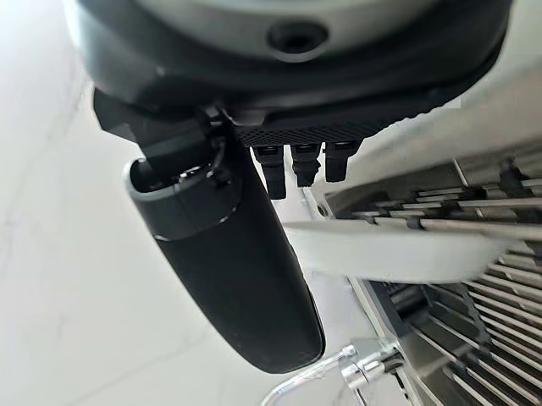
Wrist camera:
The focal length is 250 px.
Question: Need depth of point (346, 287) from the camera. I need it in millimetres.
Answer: 562 mm, roughly.

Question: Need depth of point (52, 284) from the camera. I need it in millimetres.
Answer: 524 mm, roughly.

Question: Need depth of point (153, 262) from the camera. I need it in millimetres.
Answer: 541 mm, roughly.

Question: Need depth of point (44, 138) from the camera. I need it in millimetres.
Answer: 519 mm, roughly.

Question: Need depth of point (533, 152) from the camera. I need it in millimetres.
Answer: 135 mm, roughly.

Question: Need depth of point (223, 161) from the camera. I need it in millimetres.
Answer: 62 mm, roughly.

